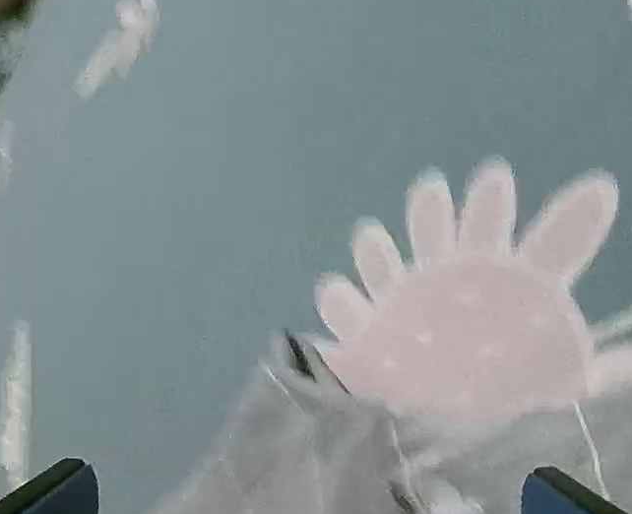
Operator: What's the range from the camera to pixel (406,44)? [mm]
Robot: 264 millimeters
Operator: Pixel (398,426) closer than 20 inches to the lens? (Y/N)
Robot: Y
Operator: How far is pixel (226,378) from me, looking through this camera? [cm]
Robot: 30.1 centimeters
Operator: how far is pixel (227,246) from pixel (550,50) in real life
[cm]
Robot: 17.0 centimeters
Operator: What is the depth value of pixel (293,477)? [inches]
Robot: 9.6 inches
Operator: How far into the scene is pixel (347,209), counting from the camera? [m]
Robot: 0.267 meters
